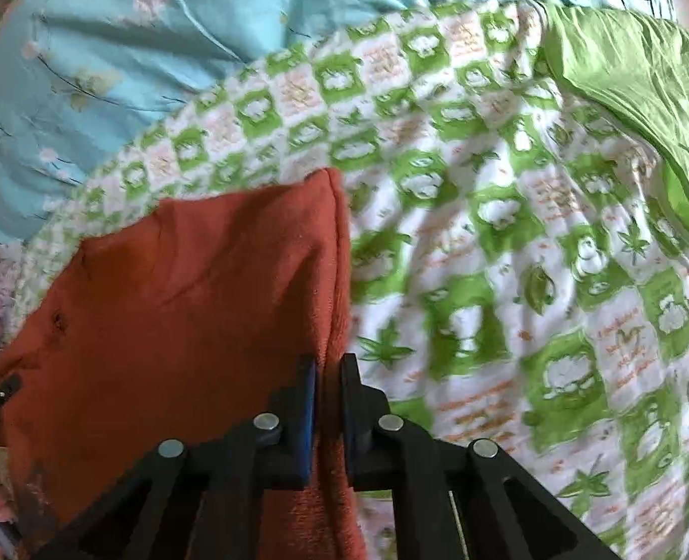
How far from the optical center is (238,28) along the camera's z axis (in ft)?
0.648

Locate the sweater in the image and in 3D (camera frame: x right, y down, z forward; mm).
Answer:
(188,313), at (-105, 23, 188)

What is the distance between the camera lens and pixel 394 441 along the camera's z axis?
0.070m

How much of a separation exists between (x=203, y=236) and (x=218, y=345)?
0.286 ft

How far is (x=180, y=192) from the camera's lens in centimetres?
25.4

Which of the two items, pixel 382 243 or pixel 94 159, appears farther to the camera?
pixel 94 159

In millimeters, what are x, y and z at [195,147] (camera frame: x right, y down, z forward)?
(-143, -131, 255)

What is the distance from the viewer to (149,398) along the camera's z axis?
0.157 meters

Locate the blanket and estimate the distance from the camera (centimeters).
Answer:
[504, 263], 13.5 centimeters

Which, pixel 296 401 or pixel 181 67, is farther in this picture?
pixel 181 67

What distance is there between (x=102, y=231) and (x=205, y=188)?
0.155 m

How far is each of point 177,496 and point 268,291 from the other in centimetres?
11.4

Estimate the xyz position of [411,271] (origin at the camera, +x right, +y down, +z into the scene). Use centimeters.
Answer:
(3.4, -0.4, 15.1)

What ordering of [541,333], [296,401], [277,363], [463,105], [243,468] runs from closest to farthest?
1. [243,468]
2. [296,401]
3. [541,333]
4. [277,363]
5. [463,105]

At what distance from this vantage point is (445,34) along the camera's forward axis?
0.189 metres

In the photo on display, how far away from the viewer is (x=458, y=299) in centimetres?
13.6

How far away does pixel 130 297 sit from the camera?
0.215 m

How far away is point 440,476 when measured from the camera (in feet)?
0.183

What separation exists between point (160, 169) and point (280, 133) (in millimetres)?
137

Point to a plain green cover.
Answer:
(640, 92)
